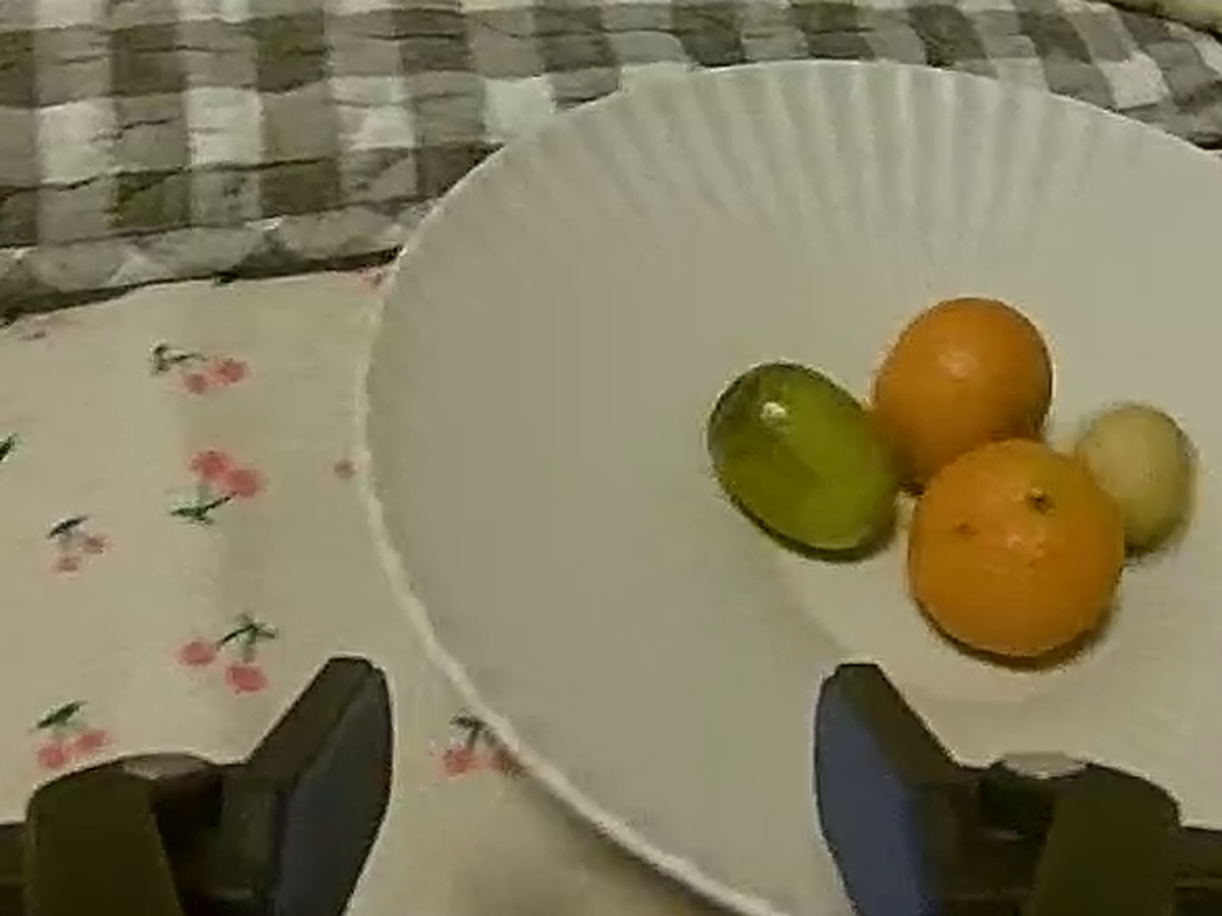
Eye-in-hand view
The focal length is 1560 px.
Q1. Is the width of the green oval fruit at pixel x=792, y=448 above 2 cm? Answer yes or no.
A1. Yes

Q2. From where this photo was taken, how far away is the green oval fruit at pixel x=792, y=448?
A2. 26.2 cm

Q3. i need the depth for the yellowish round fruit at pixel x=1139, y=459
A3. 26.4 cm

